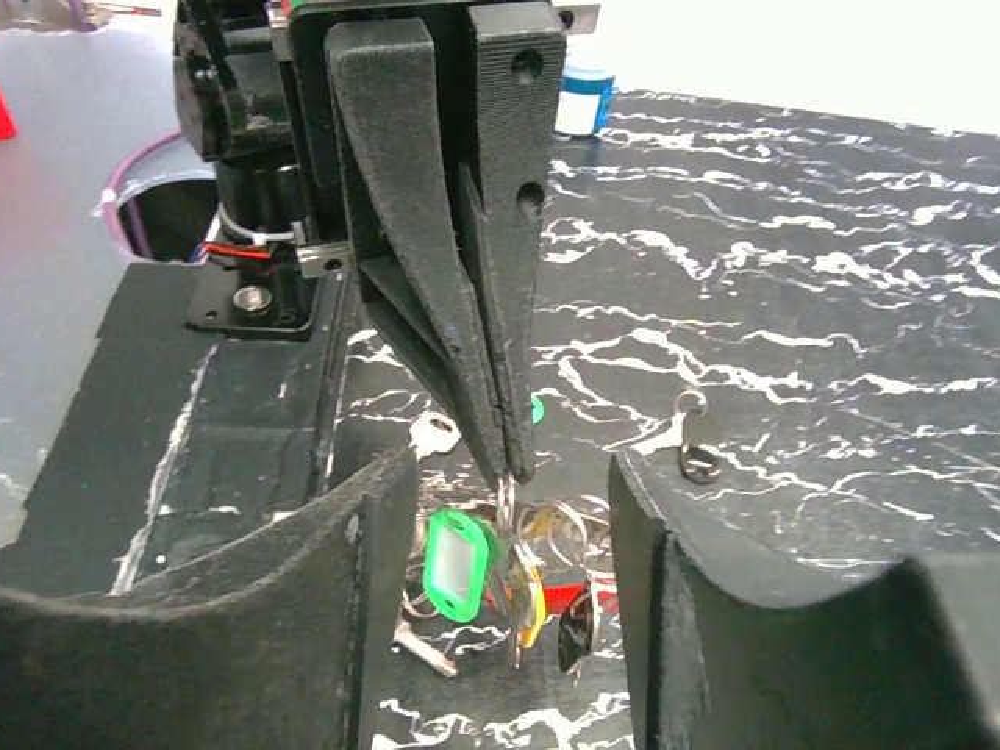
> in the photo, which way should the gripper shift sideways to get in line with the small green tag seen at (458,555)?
left
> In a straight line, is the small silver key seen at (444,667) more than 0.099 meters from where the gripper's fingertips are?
yes
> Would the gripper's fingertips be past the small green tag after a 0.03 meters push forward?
yes
